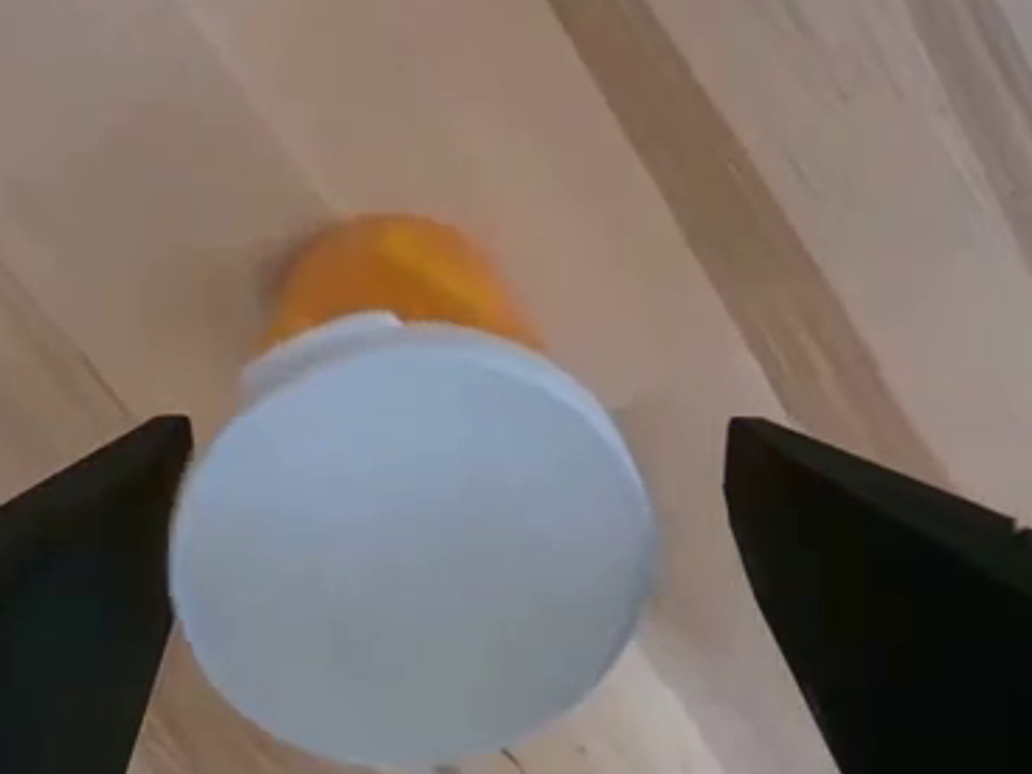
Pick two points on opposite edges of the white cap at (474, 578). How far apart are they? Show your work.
Physical size ≈ 4.2 cm
Opposite edges: (213, 448), (620, 652)
Apparent size = √((620 − 213)² + (652 − 448)²) = 455 px
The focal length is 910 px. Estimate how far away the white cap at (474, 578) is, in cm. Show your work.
Depth = focal length × physical size ÷ apparent size = 910 × 4.2 ÷ 455 = 8.4 cm
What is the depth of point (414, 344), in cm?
7.7
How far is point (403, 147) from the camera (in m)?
0.137
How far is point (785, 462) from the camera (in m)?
0.092
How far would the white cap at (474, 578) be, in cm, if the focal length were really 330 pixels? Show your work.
Depth = focal length × physical size ÷ apparent size = 330 × 4.2 ÷ 455 = 3.0 cm
